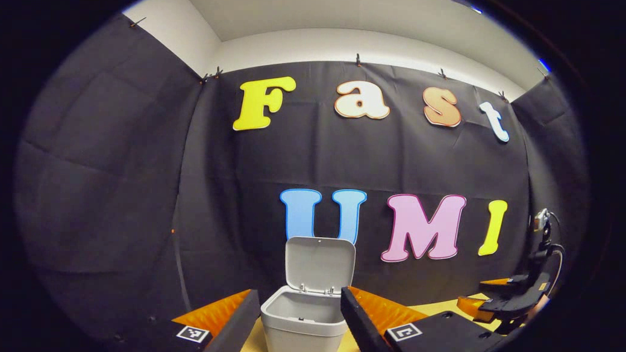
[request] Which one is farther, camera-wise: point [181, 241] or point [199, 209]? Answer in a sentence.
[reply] For point [181, 241] versus point [199, 209], the deeper object is point [199, 209].
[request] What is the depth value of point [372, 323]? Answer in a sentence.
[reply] The range from the camera to point [372, 323] is 7.3 centimeters.
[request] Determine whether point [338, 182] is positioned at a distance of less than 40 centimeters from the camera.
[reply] no
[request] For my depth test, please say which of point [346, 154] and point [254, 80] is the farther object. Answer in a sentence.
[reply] Between point [346, 154] and point [254, 80], the object deeper in the scene is point [254, 80].
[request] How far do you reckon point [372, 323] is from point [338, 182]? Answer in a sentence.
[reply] The real-world distance between point [372, 323] and point [338, 182] is approximately 65.5 centimeters.
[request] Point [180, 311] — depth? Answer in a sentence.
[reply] The distance from the camera to point [180, 311] is 47.9 centimeters.
